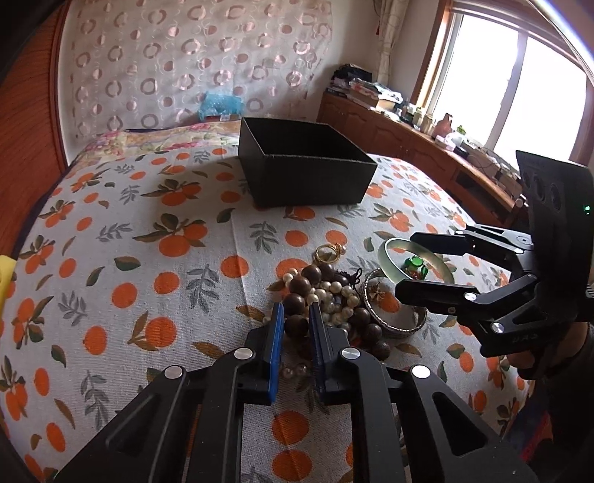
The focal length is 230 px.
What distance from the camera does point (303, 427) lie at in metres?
0.100

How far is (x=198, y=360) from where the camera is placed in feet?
0.373

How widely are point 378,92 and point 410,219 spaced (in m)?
1.636

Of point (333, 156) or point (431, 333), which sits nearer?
point (431, 333)

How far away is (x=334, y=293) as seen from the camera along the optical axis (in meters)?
0.149

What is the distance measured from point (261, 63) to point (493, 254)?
2129mm

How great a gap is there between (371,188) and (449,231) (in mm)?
135

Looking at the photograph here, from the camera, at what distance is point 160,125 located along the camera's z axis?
1462mm

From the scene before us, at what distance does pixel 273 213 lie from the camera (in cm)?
21.8

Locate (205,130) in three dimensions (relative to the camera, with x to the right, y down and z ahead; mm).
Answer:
(-505, -674, 1063)

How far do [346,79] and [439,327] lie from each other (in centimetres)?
222.9

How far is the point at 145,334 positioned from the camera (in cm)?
11.4

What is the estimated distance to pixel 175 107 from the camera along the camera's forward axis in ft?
4.678

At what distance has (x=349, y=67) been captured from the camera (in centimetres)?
155.2

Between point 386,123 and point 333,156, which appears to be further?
point 386,123

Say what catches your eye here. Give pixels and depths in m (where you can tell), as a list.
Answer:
- black open box [307, 167]: 0.199 m
- cluttered wooden sideboard [427, 145]: 1.145 m
- patterned curtain [185, 67]
- silver bangle [393, 316]
- gold ring [329, 251]
- cloth [148, 260]: 0.150 m

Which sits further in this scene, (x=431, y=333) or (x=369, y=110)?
(x=369, y=110)

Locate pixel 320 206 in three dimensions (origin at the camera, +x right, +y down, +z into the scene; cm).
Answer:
(2.5, -5.0, 24.3)
